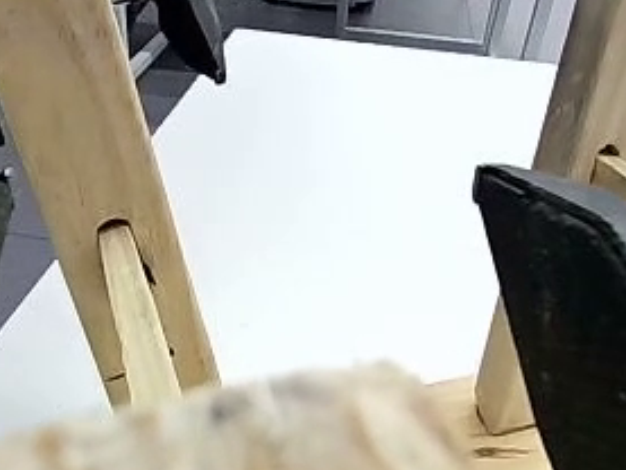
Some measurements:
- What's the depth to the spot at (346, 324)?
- 399 millimeters from the camera.
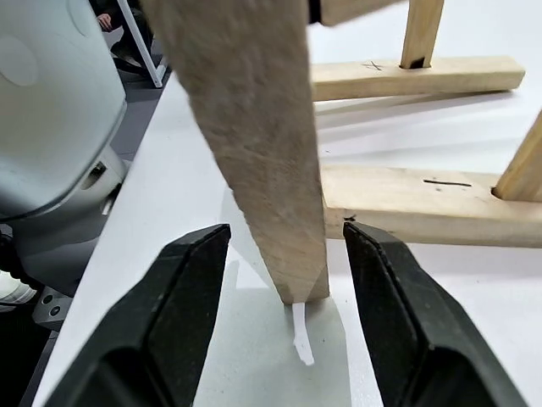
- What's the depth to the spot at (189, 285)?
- 67 millimeters from the camera.
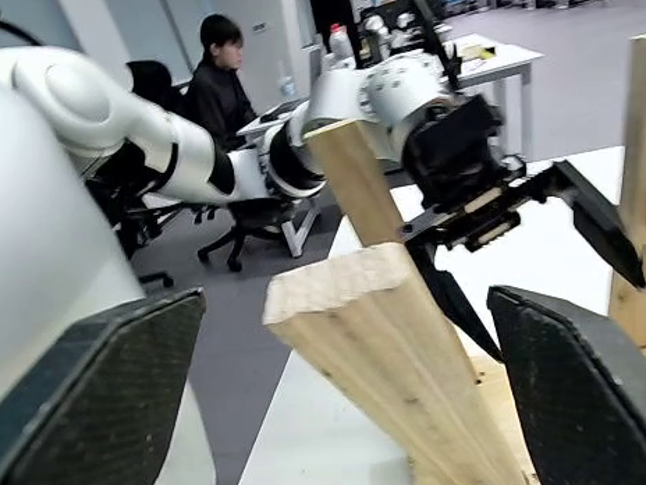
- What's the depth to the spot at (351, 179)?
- 262 millimeters from the camera.
